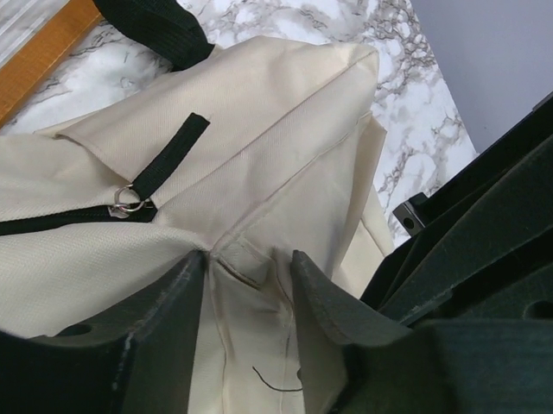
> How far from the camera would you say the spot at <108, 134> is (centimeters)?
19 cm
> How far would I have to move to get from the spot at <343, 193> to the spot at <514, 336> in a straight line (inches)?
7 in
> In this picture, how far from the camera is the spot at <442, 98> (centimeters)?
58 cm
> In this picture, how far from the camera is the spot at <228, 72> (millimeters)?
227 mm
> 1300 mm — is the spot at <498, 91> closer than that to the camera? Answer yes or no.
Yes
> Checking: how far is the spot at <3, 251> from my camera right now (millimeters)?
124 mm
